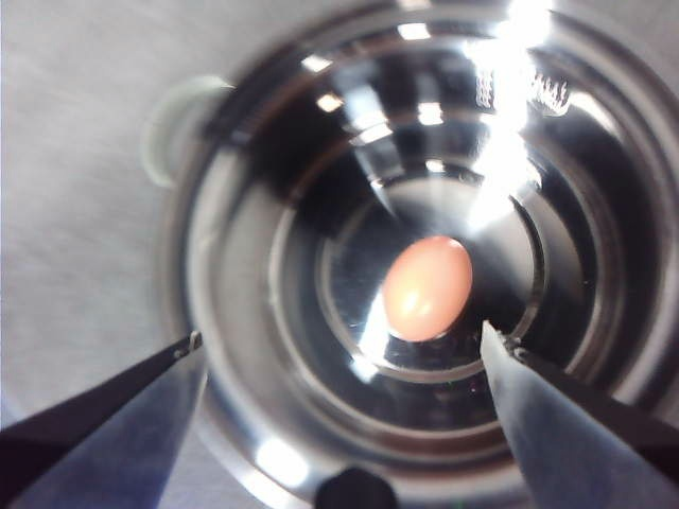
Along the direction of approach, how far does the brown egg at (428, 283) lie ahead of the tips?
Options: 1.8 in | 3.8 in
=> 3.8 in
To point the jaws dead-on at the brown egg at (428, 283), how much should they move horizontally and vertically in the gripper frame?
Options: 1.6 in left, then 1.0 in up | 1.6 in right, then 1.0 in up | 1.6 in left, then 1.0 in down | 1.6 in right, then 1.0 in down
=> 1.6 in right, then 1.0 in down
